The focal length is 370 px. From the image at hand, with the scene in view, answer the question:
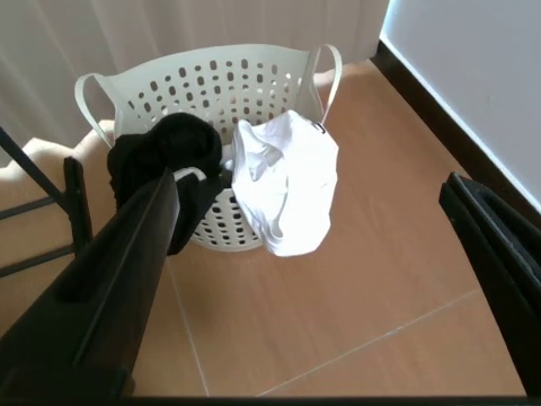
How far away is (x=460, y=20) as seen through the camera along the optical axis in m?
0.877

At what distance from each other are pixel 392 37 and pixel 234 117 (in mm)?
593

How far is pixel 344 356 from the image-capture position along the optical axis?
0.763 metres

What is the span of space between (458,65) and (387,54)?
296 mm

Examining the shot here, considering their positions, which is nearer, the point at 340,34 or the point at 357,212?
the point at 357,212

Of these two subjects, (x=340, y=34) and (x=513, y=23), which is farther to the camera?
(x=340, y=34)

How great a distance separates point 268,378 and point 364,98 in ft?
2.812

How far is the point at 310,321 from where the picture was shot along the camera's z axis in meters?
0.802

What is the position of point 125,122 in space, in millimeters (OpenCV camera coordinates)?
(-282, -157, 725)

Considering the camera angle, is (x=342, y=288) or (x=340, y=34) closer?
(x=342, y=288)

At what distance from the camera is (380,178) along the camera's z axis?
0.995 metres

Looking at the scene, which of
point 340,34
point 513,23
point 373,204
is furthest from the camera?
point 340,34

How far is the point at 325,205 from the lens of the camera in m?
0.599

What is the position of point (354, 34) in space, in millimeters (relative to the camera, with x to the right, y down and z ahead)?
(264, -530, 1143)

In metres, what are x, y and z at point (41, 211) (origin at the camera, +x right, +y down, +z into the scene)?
(-0.589, 0.022, 0.959)

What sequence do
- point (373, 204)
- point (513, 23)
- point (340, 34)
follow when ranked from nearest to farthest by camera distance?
1. point (513, 23)
2. point (373, 204)
3. point (340, 34)

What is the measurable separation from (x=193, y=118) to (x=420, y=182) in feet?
2.191

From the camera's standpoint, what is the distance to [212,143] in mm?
602

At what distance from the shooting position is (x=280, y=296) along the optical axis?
2.736ft

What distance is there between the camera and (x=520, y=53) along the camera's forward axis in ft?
2.483

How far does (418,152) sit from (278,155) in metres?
0.605

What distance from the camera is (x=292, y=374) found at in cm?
74.7

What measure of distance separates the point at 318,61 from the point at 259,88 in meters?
0.192
